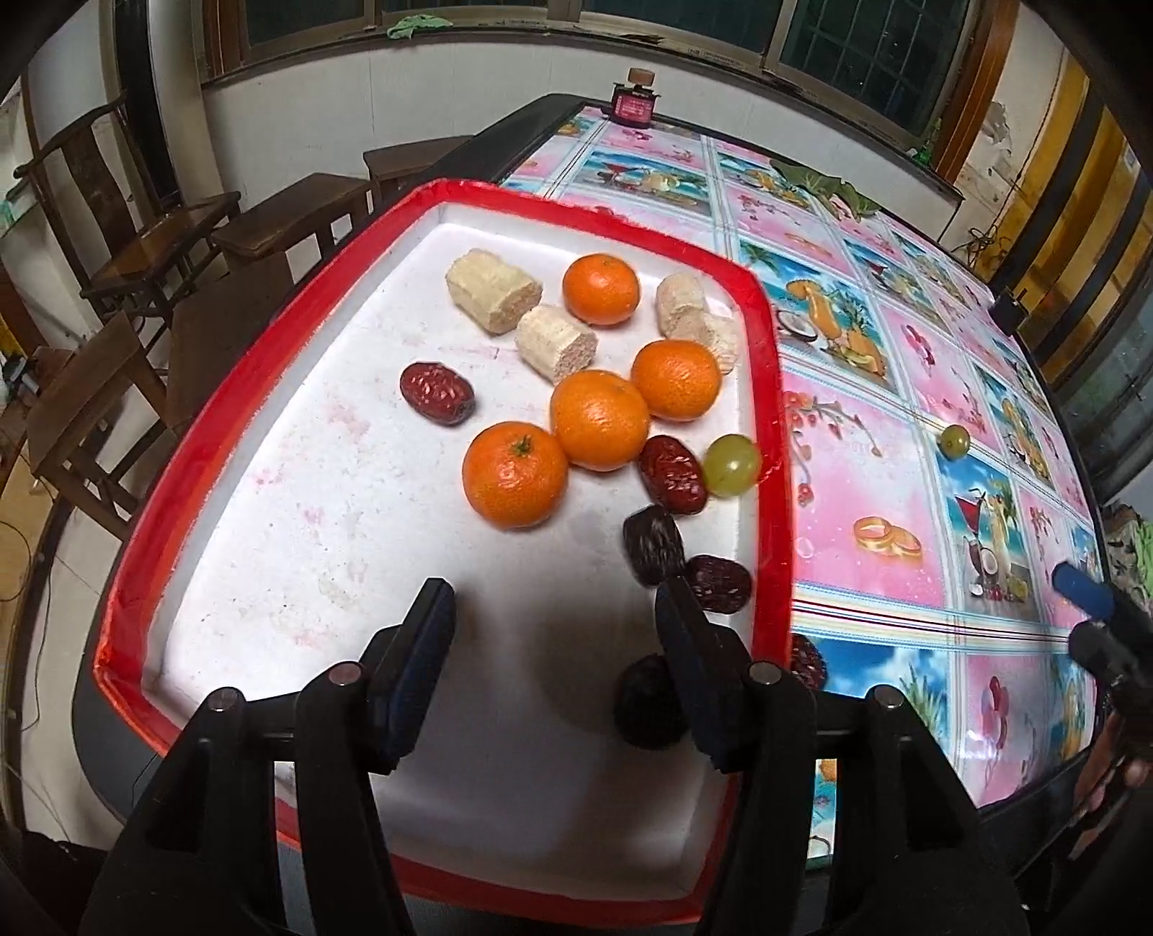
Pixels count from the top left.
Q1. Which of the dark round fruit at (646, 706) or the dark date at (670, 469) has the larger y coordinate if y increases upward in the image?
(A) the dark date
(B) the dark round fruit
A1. (A) the dark date

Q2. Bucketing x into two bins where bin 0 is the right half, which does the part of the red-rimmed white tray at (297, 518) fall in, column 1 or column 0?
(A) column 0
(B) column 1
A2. (B) column 1

